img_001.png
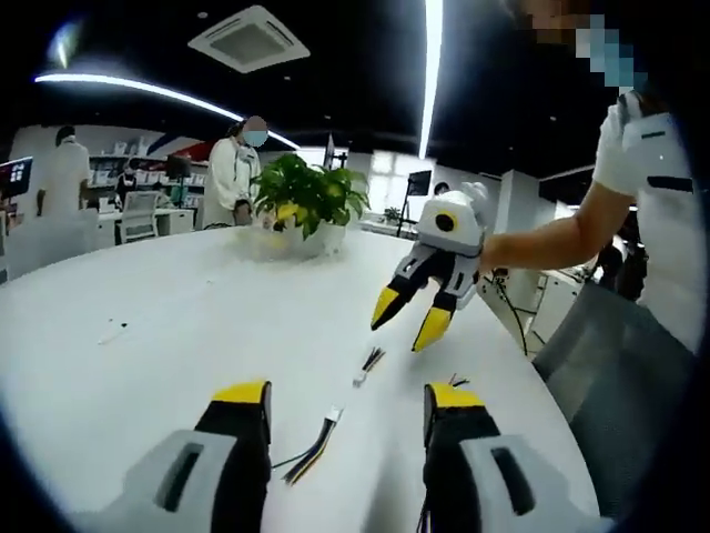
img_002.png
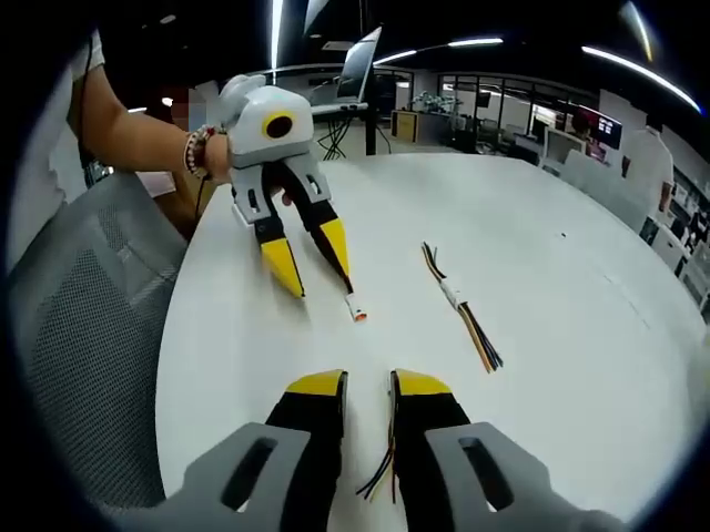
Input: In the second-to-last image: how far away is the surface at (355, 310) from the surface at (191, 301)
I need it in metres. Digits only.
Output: 0.28
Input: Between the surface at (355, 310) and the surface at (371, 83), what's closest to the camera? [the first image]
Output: surface at (355, 310)
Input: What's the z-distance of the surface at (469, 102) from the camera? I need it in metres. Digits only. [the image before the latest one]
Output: 2.42
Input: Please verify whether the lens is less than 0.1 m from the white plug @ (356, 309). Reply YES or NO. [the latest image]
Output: NO
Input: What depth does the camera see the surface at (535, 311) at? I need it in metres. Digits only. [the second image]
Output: 0.19
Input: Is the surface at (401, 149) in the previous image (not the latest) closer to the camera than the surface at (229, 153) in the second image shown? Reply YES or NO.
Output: NO
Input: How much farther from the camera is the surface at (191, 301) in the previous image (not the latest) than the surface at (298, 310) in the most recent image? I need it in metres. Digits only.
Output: 0.11
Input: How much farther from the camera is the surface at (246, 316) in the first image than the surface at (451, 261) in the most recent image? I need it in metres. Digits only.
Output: 0.06
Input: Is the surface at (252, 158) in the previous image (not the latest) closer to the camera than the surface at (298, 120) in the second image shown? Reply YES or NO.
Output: NO
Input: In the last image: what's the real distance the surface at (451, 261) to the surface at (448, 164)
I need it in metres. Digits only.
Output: 0.45
